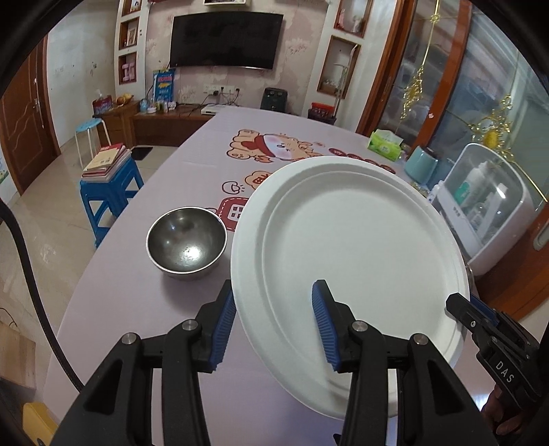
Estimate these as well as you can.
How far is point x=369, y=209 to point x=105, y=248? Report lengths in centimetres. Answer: 37.4cm
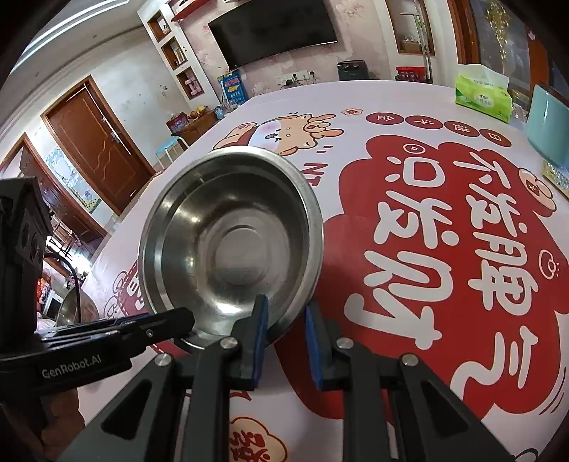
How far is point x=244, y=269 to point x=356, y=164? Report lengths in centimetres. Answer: 17.0cm
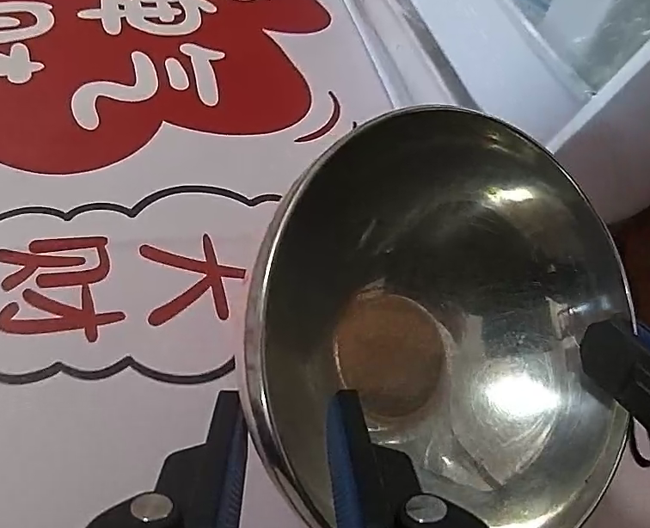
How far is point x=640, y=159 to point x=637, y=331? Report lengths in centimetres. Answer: 10.2cm
